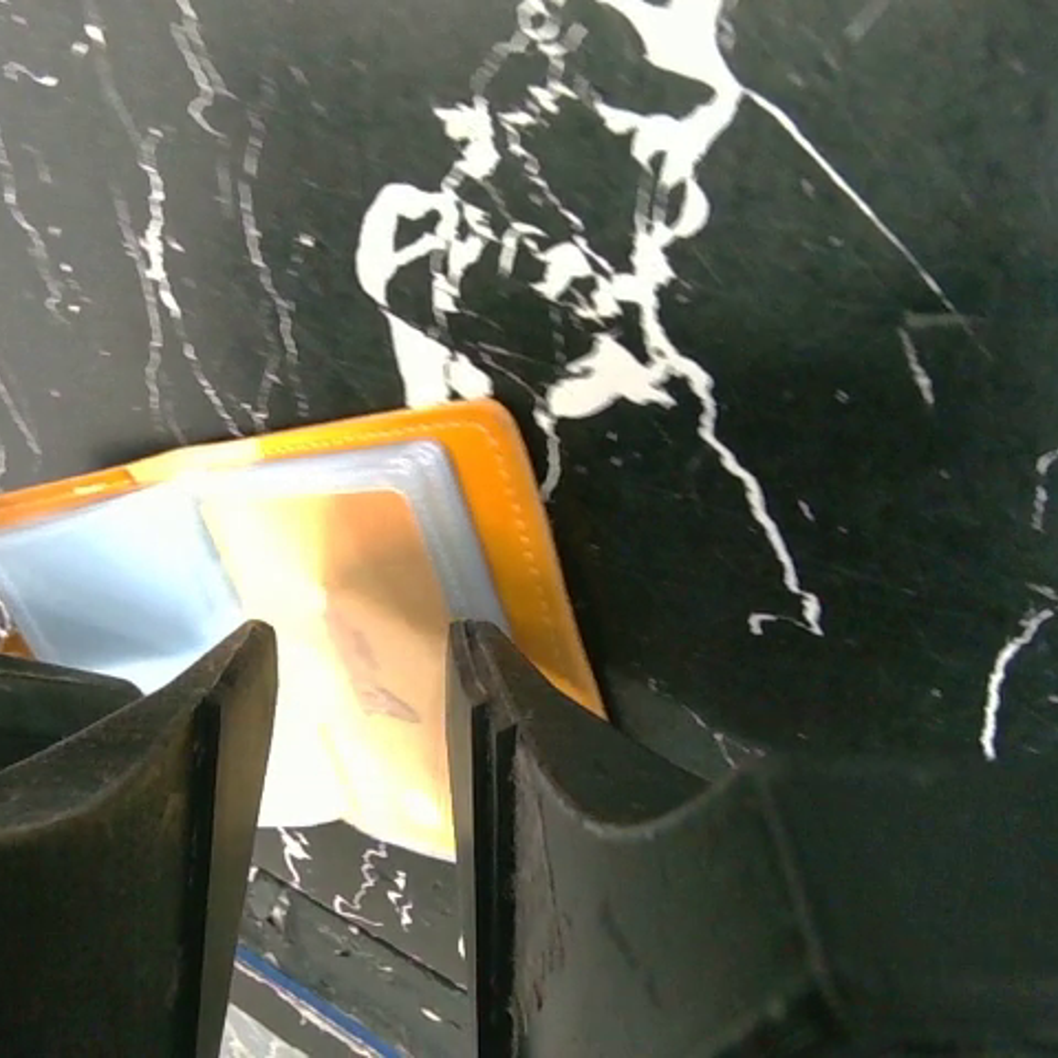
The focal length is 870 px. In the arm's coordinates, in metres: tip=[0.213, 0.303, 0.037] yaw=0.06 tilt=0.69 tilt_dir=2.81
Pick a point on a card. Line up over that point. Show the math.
Card: at (353, 574)
Where the gripper would land: (400, 599)
Error right in the picture ≈ -0.010 m
Error up in the picture ≈ 0.001 m
Picture right, in the arm's axes = (cos(yaw), sin(yaw)) = (cos(0.06), sin(0.06)) = (0.998, 0.060)
Picture up, in the arm's axes = (-sin(yaw), cos(yaw)) = (-0.060, 0.998)
Move = error right × picture right + error up × picture up = -0.010 × (0.998, 0.060) + 0.001 × (-0.060, 0.998) = (-0.010, 0.000) m
Target = tip + move = (0.213, 0.303) + (-0.010, 0.000) = (0.203, 0.303) m
Distance to move = √((-0.010)² + 0.000²) = 0.010 m
Lined up to begin with (within 0.02 m)? 0.010 < 0.02, so yes
